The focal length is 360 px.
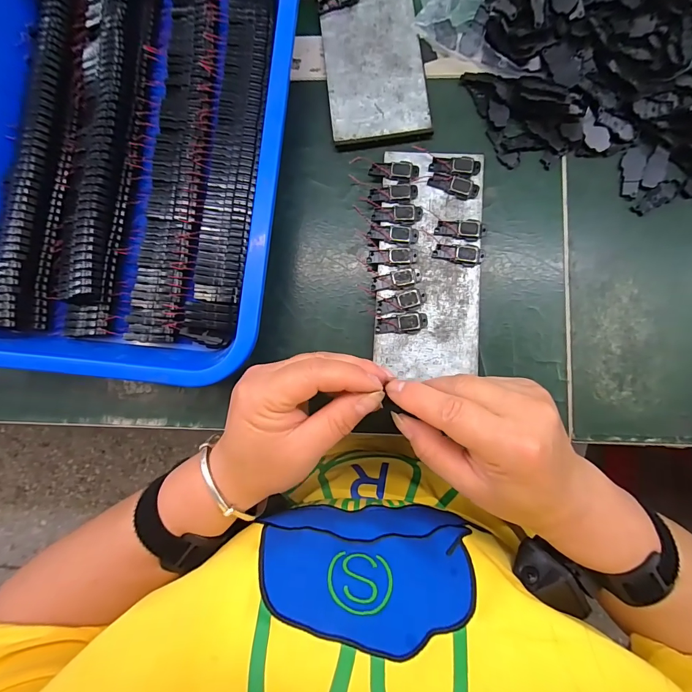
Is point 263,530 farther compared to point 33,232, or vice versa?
point 33,232

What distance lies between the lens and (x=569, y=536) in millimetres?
203

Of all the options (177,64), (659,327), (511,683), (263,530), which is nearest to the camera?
(511,683)

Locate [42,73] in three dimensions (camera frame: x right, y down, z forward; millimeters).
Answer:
(-235, -212, 288)

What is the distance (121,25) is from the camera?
28.5cm

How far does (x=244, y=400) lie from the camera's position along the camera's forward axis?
7.77 inches

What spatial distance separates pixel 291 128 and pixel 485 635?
37.7 centimetres

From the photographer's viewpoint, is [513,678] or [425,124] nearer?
[513,678]

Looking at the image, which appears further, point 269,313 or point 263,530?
point 269,313

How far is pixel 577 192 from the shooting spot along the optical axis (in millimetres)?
275

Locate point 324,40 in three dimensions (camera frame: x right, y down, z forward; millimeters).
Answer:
(-18, -259, 300)

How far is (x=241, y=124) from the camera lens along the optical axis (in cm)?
28.8

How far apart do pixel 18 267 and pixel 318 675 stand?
0.338 m

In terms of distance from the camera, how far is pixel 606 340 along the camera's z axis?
26.5 cm

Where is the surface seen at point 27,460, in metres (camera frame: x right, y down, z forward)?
(-0.982, 0.352, 1.169)

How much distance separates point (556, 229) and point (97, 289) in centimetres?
35.5

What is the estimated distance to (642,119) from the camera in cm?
26.6

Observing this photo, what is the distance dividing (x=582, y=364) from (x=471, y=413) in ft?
0.475

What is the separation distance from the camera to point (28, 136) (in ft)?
0.947

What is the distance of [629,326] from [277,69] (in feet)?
1.071

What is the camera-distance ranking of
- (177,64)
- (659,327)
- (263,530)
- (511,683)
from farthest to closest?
(177,64)
(659,327)
(263,530)
(511,683)

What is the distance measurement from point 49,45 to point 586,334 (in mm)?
476

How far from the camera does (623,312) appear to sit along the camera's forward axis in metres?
0.267
